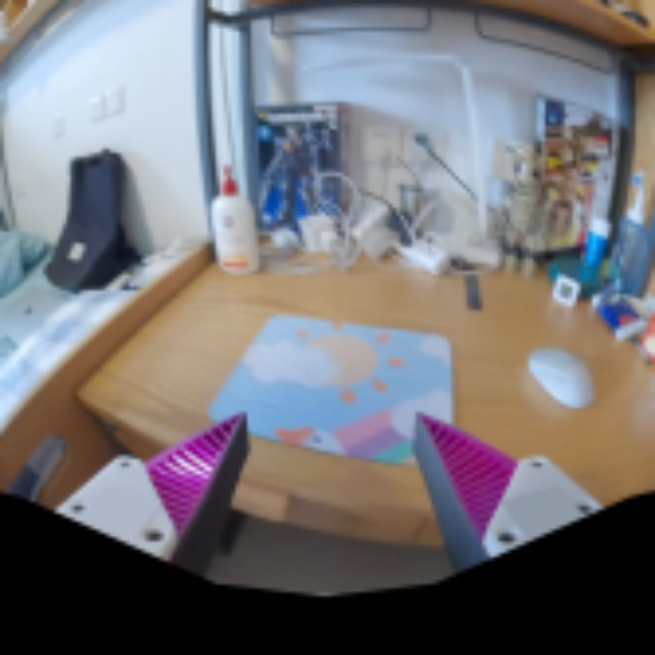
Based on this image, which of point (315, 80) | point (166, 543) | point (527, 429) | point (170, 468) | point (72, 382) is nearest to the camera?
point (166, 543)

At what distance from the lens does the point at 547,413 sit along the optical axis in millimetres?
330

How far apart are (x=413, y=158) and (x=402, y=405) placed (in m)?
0.54

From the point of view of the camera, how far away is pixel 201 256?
64.3cm

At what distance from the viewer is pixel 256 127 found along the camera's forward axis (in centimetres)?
62.6

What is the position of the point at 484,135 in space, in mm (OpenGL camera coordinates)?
(331, 389, -577)

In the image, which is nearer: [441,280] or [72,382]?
[72,382]

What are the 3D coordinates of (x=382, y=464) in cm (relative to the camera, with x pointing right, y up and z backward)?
(5.1, -13.1, -30.5)

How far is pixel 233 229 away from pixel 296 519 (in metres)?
0.47

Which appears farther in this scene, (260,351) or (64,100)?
(64,100)

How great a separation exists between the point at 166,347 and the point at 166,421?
0.14m

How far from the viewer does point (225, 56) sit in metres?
0.59

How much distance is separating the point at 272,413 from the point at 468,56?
28.99 inches

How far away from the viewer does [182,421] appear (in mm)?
348

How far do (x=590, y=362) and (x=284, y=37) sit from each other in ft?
2.84

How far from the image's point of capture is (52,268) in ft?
2.95

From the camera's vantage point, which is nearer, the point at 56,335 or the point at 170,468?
the point at 170,468

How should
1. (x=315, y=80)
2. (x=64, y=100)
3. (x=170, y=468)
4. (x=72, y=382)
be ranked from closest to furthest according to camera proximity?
(x=170, y=468), (x=72, y=382), (x=315, y=80), (x=64, y=100)

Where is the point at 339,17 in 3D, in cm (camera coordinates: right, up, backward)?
(2.6, 64.4, -49.8)

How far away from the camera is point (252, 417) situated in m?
0.35

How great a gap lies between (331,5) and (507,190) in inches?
20.02

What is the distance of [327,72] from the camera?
23.23 inches

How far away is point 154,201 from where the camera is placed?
907 mm
